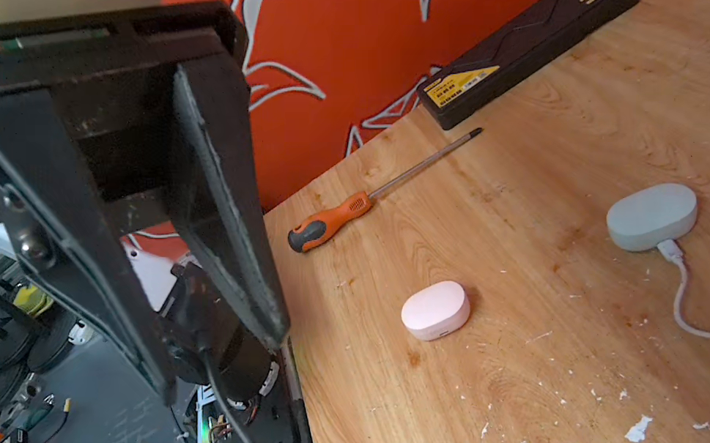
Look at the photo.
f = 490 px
### Tell me: the point at 637,259 or the point at 79,253, which is nearer the camera? Return JSON.
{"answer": "point at 79,253"}

### So how far away from us is the point at 358,356 in this picture? I need it in m. Return JSON.
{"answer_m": 0.473}

### Going by depth from the camera, is the point at 335,41 the nearer one relative to the point at 521,357? Return JSON.
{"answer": false}

### Is the point at 149,147 in front of the point at 595,116, as seen from the camera? Return JSON.
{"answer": true}

### What is the true 3D distance from the point at 521,357 to the point at 358,356? I need it in m. Return JSON.
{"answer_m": 0.152}

### how far away is the point at 637,259 from the point at 335,41
I need it in m. Return JSON.
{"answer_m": 0.449}

